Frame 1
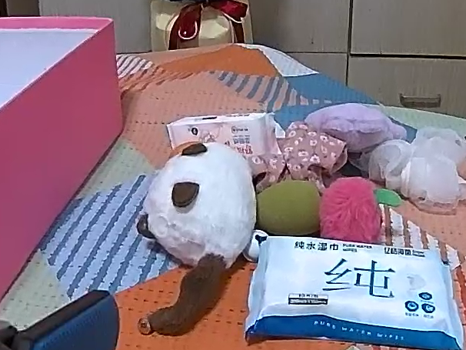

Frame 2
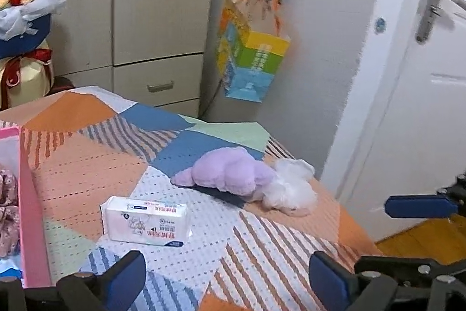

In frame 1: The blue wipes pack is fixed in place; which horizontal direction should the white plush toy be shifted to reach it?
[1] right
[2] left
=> 1
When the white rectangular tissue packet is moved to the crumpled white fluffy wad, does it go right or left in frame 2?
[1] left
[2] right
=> 2
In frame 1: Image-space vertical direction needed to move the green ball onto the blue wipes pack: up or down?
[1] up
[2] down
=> 2
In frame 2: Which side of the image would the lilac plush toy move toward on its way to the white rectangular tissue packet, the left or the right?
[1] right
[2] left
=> 2
